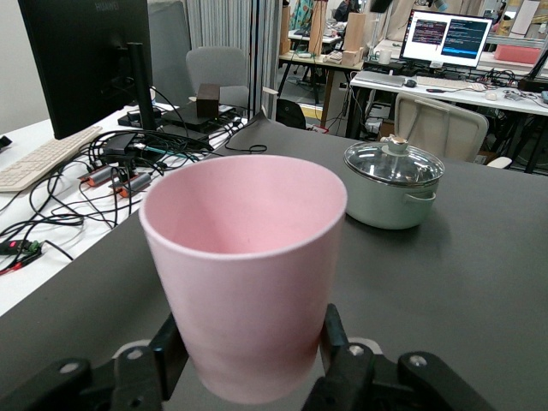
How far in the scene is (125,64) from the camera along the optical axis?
96.7 centimetres

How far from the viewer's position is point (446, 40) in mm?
2280

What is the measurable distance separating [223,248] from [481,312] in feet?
2.104

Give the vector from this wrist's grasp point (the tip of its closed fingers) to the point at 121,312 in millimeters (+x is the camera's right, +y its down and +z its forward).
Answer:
(-255, 115, 399)

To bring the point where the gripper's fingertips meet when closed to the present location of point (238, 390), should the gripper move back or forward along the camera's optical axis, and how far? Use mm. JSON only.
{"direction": "back", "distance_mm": 43}

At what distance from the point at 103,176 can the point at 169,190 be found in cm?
88.5

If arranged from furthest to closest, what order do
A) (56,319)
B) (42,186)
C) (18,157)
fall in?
1. (18,157)
2. (42,186)
3. (56,319)

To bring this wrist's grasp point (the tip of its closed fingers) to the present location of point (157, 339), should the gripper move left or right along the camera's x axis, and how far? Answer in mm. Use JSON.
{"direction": "left", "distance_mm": 35}

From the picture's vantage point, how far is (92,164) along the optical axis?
3.080 ft

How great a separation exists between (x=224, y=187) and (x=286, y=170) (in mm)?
29

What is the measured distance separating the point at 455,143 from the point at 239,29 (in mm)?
1643

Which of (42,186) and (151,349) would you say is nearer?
(151,349)

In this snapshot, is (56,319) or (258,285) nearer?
(258,285)

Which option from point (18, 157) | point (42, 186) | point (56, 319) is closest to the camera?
point (56, 319)

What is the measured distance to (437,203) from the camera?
935 millimetres

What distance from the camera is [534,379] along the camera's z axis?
0.514m

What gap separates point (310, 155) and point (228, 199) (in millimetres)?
1017

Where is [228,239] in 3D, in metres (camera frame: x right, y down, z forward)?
(-0.023, 0.014, 0.155)

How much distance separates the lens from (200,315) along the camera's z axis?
9.8cm

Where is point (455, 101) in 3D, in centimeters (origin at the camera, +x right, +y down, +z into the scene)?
(107.9, -65.2, 199.1)

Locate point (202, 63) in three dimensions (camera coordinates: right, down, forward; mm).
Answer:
(-486, -954, 2165)

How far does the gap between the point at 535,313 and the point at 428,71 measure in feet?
7.308

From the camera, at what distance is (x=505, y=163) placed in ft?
4.654

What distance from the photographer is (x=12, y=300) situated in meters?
0.578

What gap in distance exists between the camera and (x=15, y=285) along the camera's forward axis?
0.605 m

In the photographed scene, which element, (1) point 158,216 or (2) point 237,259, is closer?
(2) point 237,259

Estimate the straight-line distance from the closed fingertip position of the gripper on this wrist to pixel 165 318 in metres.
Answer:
0.452
